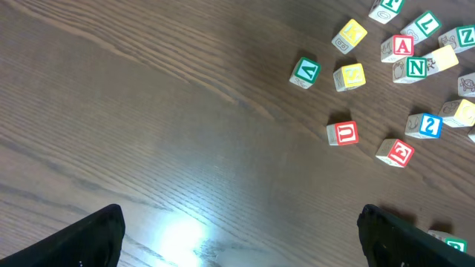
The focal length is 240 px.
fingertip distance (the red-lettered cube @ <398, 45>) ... 0.366 m
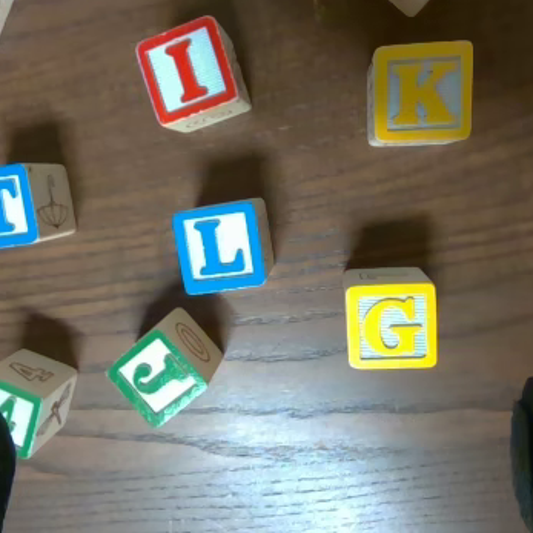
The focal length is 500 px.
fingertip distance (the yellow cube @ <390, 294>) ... 0.092 m
